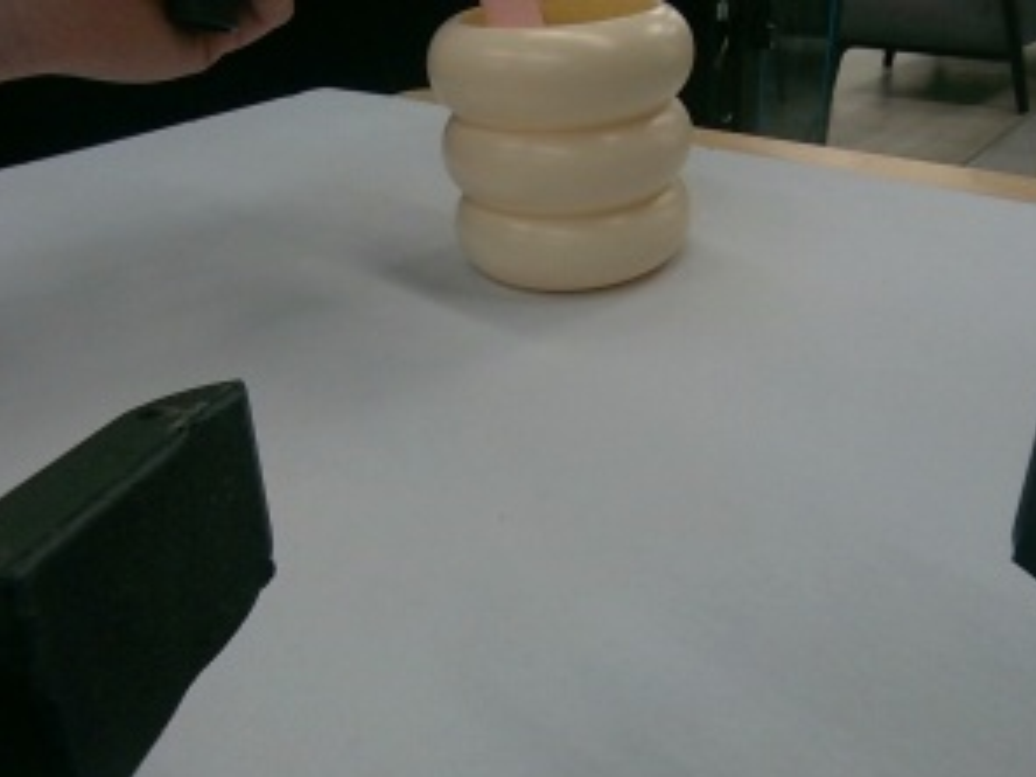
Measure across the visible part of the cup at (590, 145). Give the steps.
Physical size ≈ 9.4 cm
Edge pixels: (446, 145), (687, 145)
Size in the image = 687 - 446 = 241 px
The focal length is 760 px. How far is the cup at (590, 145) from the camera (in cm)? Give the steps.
Distance = focal length × physical size / size in the image = 760 × 9.4 / 241 = 29.6 cm
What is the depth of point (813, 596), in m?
0.177
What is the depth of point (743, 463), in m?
0.218
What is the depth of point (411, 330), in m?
0.298
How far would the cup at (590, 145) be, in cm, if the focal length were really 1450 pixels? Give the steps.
Distance = focal length × physical size / size in the image = 1450 × 9.4 / 241 = 56.6 cm
